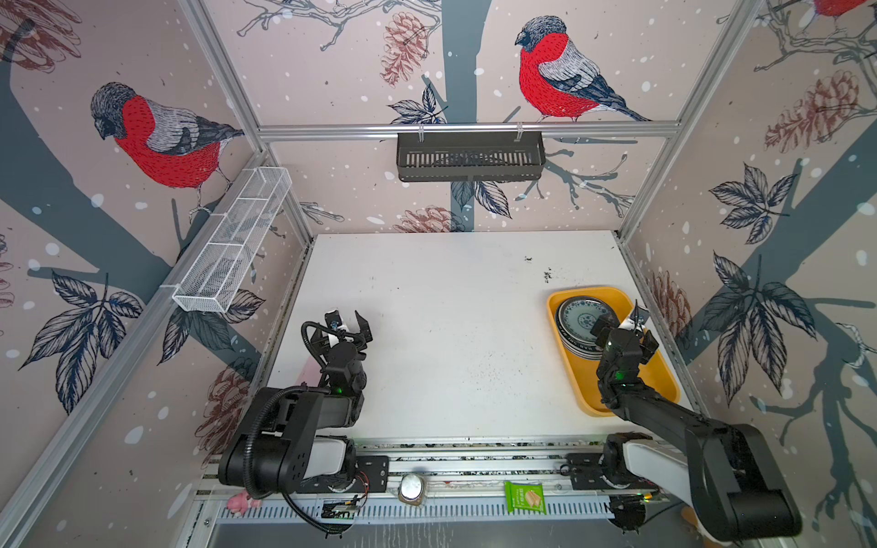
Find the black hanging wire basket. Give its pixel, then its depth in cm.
(422, 157), 95.5 cm
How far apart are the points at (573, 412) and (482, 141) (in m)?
0.763
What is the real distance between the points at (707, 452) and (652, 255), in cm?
79.9
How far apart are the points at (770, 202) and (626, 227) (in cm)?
54.1
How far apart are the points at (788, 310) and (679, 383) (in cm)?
33.5
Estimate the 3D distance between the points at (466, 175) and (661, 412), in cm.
67.7
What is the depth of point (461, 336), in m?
0.972
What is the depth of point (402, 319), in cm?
100.2
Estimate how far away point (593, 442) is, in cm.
80.8
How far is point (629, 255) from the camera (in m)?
1.225
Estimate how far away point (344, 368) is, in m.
0.655
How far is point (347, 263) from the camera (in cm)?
115.7
